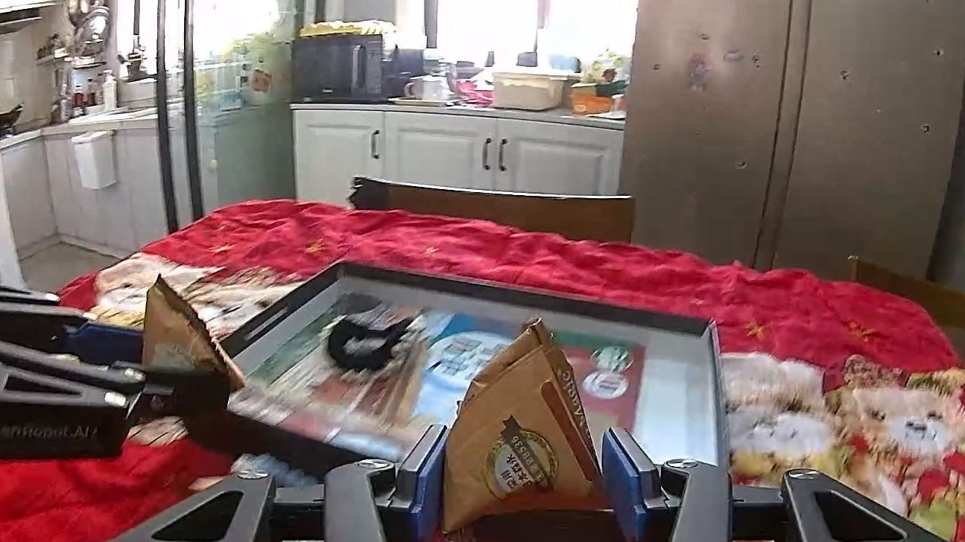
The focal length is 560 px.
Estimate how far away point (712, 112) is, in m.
1.280
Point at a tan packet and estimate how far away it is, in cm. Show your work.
Position in the image: (518, 448)
Edge pixels: (498, 354), (522, 510)
Apparent size = √((522 − 498)² + (510 − 354)²) = 158 px
Physical size ≈ 3.6 cm
Depth = focal length × physical size ÷ apparent size = 560 × 3.6 ÷ 158 = 12.8 cm
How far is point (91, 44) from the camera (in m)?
2.526
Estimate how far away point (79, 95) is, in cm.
256.6
